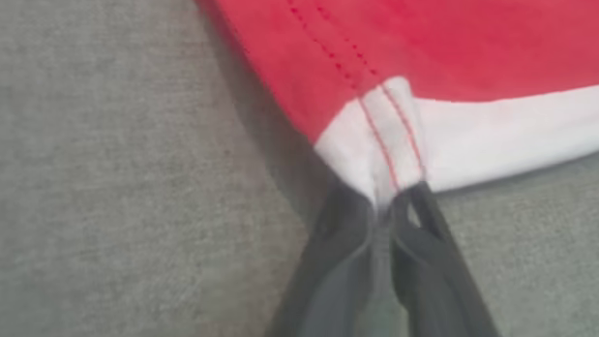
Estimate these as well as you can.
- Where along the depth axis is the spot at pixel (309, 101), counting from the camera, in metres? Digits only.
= 0.098
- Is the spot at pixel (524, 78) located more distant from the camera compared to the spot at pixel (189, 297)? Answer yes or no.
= yes
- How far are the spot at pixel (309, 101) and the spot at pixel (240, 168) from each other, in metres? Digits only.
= 0.022
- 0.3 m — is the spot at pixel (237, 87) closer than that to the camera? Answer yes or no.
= yes
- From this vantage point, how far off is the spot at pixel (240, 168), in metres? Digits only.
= 0.107
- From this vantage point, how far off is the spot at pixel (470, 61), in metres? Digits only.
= 0.126
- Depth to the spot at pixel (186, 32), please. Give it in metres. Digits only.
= 0.113
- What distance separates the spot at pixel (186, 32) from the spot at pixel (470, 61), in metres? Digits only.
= 0.074
